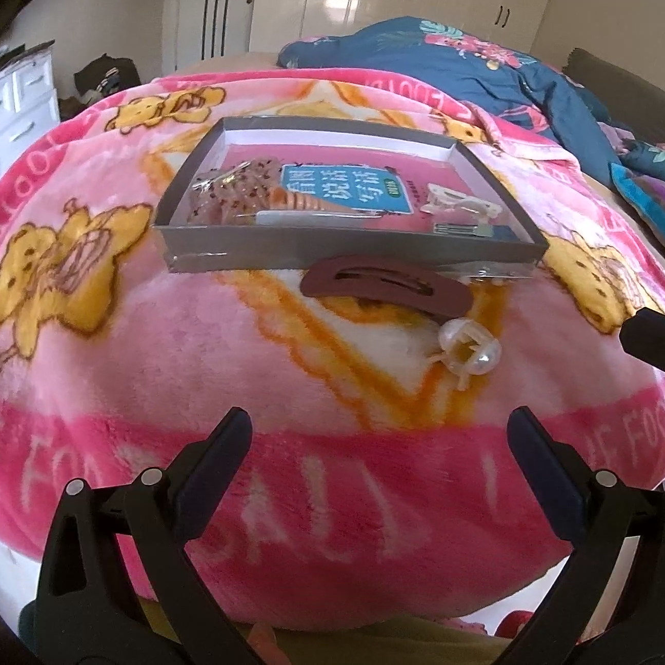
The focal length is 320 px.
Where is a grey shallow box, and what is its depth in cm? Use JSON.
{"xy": [347, 250], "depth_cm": 20.1}
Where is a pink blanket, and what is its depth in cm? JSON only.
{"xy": [173, 358], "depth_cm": 14.6}
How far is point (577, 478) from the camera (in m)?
0.064
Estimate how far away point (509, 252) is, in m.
0.231
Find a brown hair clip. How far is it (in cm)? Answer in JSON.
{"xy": [386, 288], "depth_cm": 18.7}
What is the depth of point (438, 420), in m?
0.161
